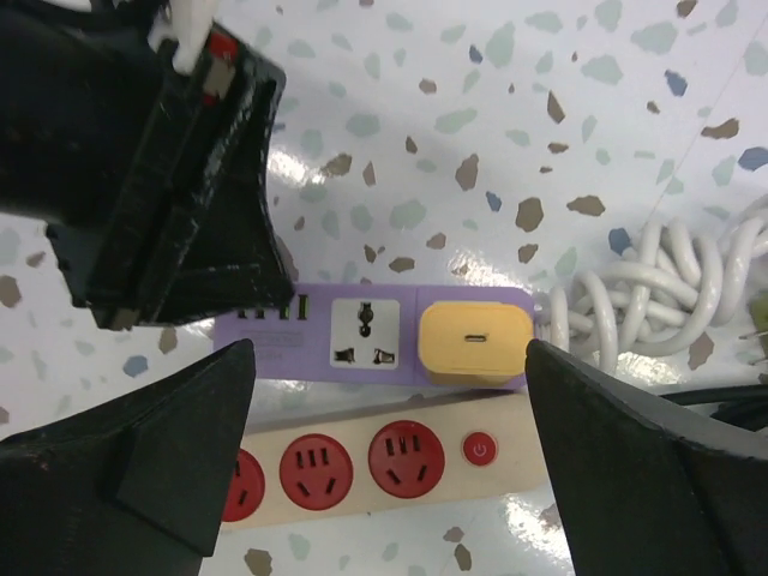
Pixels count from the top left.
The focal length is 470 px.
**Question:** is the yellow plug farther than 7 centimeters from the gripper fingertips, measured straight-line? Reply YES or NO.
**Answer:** NO

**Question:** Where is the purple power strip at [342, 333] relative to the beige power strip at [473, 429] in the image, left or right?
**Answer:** left

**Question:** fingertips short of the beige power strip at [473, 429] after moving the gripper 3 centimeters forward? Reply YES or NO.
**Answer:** NO

